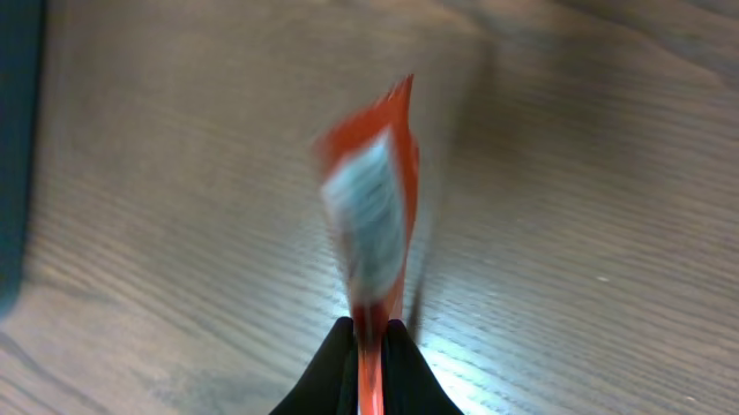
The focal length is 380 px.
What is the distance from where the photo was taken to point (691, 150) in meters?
0.143

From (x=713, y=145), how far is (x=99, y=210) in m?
0.292

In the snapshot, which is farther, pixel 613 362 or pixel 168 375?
pixel 168 375

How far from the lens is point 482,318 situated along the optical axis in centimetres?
16.6

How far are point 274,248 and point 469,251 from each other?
0.308 feet

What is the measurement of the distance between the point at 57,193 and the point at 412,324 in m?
0.215

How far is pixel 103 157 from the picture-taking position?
205mm

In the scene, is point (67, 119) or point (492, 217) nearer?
point (492, 217)

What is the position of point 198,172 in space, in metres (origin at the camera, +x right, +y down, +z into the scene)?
(-0.090, -0.018, 0.192)

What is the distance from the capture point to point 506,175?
15.9cm

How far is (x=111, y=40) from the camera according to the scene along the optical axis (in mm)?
197

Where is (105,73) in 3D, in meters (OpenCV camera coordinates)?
(-0.144, -0.073, 0.200)

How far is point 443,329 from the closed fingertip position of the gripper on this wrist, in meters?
0.085

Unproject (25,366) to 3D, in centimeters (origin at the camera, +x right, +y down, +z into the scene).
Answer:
(-21.7, 9.9, 23.3)

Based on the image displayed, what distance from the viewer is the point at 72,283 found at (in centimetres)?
21.9

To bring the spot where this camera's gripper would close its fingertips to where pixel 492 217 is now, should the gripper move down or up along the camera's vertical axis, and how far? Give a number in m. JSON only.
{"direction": "up", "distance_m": 0.030}

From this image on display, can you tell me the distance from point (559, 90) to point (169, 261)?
0.207 metres

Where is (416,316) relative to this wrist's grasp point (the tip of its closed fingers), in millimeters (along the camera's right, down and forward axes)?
(21, 16, 77)

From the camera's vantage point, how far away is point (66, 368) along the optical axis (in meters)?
0.226

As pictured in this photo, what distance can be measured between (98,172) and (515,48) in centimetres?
22.3

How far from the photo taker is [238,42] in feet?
0.594

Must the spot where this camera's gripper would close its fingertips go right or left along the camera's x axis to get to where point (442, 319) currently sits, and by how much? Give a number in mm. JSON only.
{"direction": "right", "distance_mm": 33}

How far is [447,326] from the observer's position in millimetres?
170

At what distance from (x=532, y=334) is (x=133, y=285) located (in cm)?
20.9
